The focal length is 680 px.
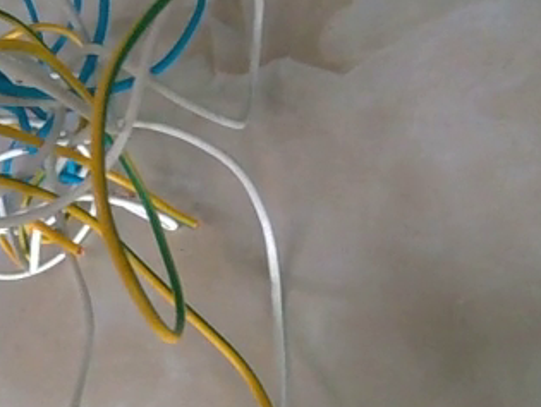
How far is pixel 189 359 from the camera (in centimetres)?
13.3

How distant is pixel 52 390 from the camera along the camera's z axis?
0.504 ft

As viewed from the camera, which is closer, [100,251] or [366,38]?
[366,38]

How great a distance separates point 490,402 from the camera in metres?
0.10

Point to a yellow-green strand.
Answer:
(237,361)

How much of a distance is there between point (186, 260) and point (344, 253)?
0.123 feet

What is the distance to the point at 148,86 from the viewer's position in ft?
0.54

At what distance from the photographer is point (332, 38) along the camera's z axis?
0.14 metres

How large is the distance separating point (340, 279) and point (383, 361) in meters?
0.02

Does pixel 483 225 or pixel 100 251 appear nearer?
pixel 483 225

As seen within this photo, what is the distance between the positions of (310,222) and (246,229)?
0.01 meters

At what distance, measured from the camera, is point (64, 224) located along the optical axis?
161 millimetres

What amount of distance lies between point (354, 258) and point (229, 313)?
0.093ft

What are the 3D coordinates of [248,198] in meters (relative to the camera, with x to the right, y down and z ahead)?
(-0.005, -0.001, 0.136)

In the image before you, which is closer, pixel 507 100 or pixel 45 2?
pixel 507 100

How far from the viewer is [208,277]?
136 millimetres

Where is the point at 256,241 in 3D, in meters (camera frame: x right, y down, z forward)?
(-0.003, 0.007, 0.131)

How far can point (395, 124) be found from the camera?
12.0cm
